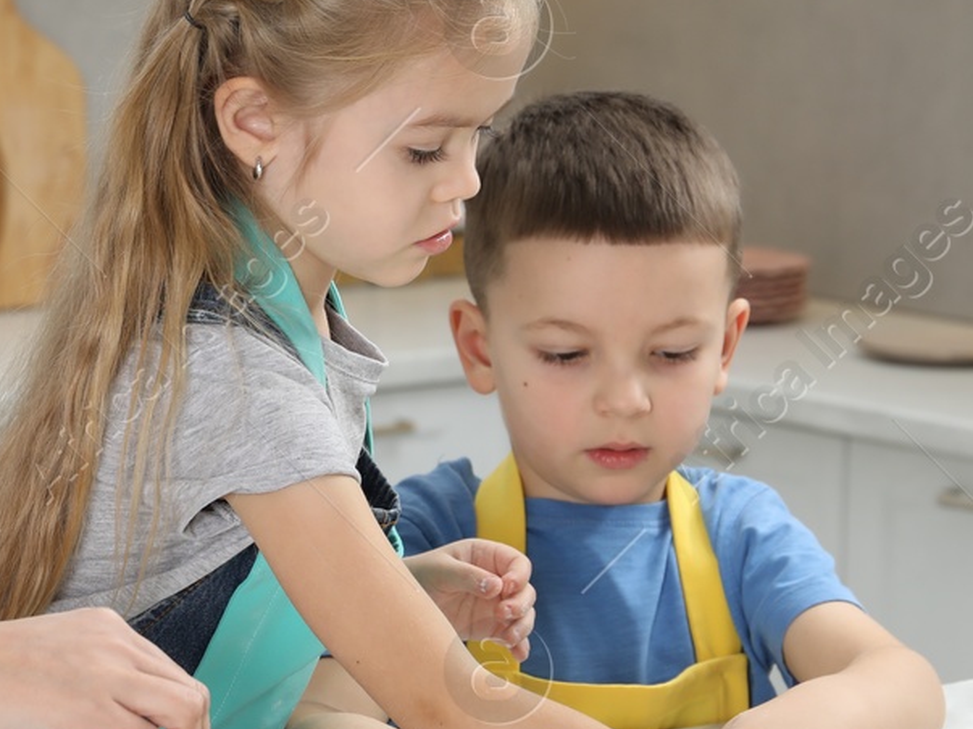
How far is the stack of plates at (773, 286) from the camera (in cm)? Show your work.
Edges: (772, 248), (772, 325)
Actual size ~ 10.2 cm
Size in the image = 325 - 248 = 77 px
Focal length ~ 2460 px
Depth = focal length * actual size / size in the image = 2460 * 10.2 / 77 = 325.9 cm
